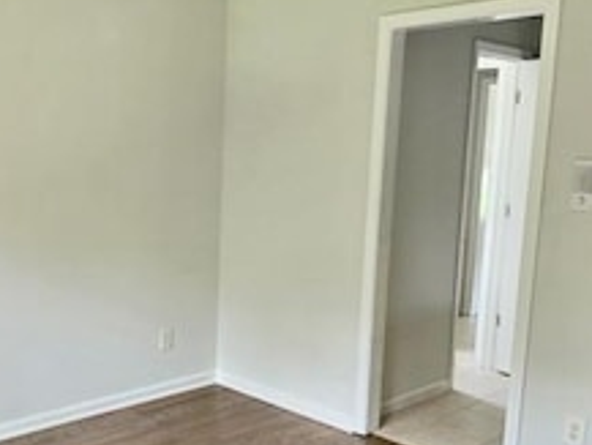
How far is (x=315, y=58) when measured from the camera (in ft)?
13.0

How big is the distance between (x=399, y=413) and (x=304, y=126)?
169 cm

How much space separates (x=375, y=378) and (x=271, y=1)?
2.12 metres

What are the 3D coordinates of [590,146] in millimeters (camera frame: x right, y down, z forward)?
(1102, -293, 3155)

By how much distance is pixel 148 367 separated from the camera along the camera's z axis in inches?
162

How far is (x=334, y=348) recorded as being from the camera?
13.1 ft

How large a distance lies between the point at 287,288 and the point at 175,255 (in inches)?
26.4

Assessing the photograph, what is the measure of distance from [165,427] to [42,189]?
4.61ft

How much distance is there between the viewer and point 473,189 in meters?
6.19

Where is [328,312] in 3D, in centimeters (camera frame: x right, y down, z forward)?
(14, 49, 402)

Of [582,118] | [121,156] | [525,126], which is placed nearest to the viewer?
[582,118]

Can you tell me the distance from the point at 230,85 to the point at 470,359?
266cm

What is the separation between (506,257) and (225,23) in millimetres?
2357

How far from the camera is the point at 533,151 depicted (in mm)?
3300

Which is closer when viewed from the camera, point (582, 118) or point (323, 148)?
point (582, 118)

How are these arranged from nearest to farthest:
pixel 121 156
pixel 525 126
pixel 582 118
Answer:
pixel 582 118 → pixel 121 156 → pixel 525 126

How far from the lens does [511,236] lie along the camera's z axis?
5.01 m

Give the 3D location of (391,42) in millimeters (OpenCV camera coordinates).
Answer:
(414, -857, 3673)

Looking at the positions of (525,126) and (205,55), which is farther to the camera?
(525,126)

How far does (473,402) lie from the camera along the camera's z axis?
4574mm

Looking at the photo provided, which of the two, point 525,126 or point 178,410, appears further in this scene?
point 525,126

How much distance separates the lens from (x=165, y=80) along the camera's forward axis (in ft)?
13.2

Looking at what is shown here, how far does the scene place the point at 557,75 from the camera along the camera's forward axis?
3.21 meters
